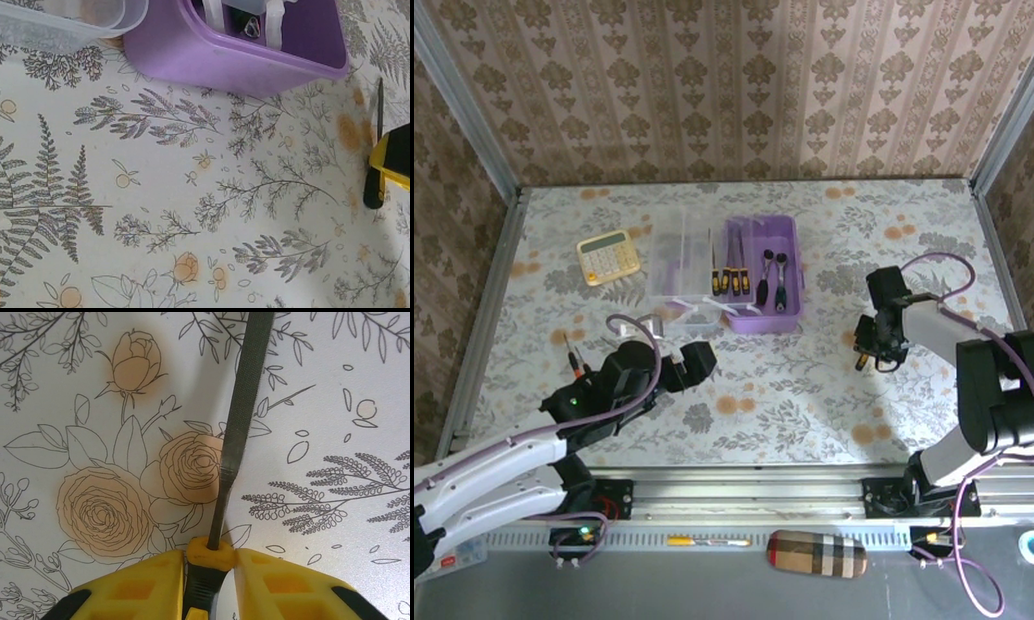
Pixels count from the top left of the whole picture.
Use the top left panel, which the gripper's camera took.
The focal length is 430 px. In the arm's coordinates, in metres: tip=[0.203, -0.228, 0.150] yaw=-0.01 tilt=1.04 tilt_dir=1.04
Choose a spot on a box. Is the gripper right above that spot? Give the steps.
Box: pixel (261, 56)
Where the gripper would land: (9, 288)
Error right in the image ≈ 0.096 m
Error up in the image ≈ 0.122 m
Image right, in the arm's axes = (cos(yaw), sin(yaw)) = (cos(-0.01), sin(-0.01)) = (1.000, -0.010)
Image up, in the arm's axes = (-sin(yaw), cos(yaw)) = (0.010, 1.000)
Move = error right × image right + error up × image up = 0.096 × (1.000, -0.010) + 0.122 × (0.010, 1.000) = (0.097, 0.121) m
Goal = tip + move = (0.203, -0.228) + (0.097, 0.121) = (0.300, -0.107) m
Length of the move = √(0.097² + 0.121²) = 0.155 m
Lined up (within 0.02 m)? 0.155 ≥ 0.02, so no
